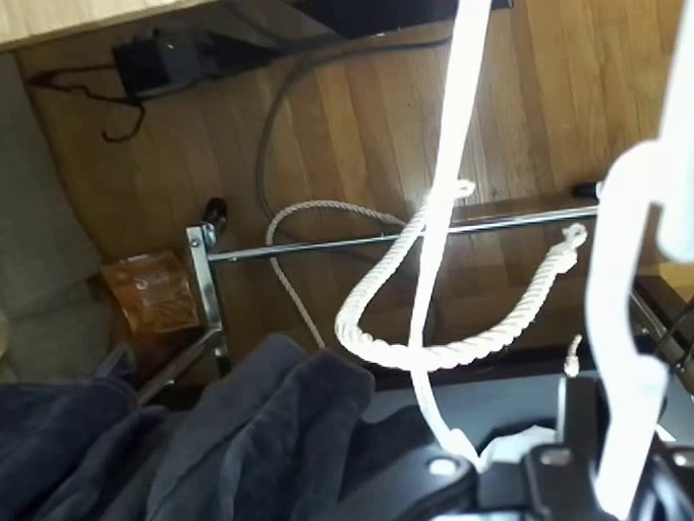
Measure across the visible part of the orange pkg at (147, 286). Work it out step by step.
Real span ≈ 15.0 cm
Edge pixels: (138, 256), (162, 332)
Span in pixels = √((162 − 138)² + (332 − 256)²) = 80 px
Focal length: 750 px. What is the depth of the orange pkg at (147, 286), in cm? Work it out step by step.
Distance from the camera = focal length × real span ÷ span in pixels = 750 × 15.0 ÷ 80 = 140.6 cm
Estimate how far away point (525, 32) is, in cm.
124.8
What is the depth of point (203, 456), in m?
0.63
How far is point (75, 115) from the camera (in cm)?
129.8
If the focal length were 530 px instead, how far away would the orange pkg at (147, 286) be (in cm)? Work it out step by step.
Distance from the camera = focal length × real span ÷ span in pixels = 530 × 15.0 ÷ 80 = 99.4 cm
